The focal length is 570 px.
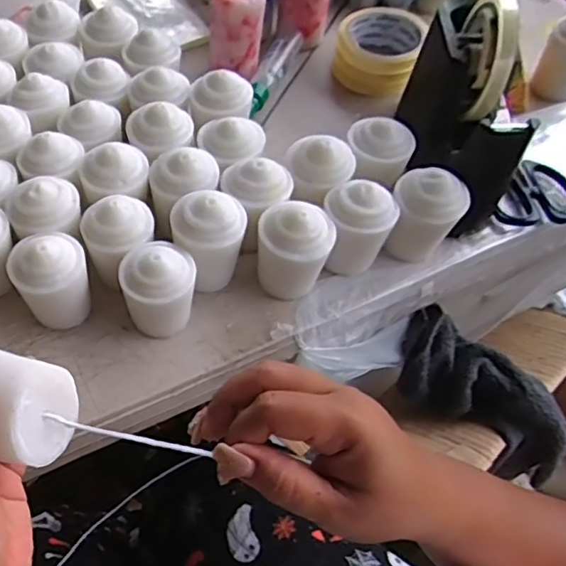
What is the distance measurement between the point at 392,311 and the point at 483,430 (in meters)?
0.150

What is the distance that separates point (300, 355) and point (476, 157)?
205 mm

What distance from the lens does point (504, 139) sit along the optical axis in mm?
496

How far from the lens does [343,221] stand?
47.2cm

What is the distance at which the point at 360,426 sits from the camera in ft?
0.832

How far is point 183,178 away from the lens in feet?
1.542

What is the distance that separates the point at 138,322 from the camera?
1.466ft

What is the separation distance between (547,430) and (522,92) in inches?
12.84

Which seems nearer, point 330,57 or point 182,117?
point 182,117

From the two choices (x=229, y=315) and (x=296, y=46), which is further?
(x=296, y=46)

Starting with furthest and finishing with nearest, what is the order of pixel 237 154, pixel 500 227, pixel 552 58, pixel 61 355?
pixel 552 58
pixel 500 227
pixel 237 154
pixel 61 355

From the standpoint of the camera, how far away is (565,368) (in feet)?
2.065

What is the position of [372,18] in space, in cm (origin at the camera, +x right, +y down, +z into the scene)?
(8.5, -27.3, 70.3)

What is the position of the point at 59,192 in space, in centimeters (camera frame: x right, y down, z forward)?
(-17.7, -7.0, 44.1)

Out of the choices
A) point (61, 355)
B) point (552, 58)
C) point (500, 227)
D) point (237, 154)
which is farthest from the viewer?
point (552, 58)

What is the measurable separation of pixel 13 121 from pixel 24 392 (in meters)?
0.339

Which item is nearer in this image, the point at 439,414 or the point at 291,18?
the point at 439,414

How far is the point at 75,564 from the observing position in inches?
19.44

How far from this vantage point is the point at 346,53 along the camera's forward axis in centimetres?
67.6

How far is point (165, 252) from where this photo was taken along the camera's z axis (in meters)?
0.419

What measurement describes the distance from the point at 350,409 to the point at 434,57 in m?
0.409

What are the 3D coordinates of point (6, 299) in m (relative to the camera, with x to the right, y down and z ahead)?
(-0.236, 0.013, 0.454)

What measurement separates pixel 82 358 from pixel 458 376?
0.355 metres
